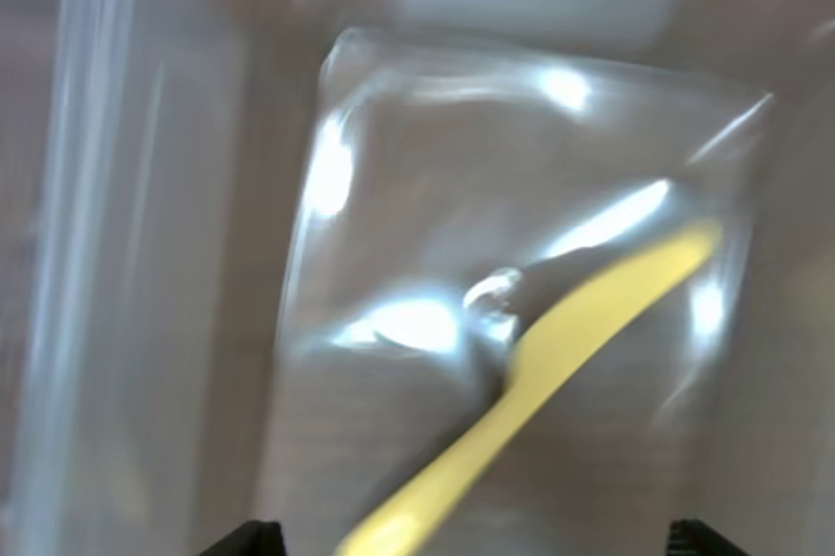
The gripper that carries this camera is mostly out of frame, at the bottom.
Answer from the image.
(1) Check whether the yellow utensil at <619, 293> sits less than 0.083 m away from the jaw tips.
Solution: no
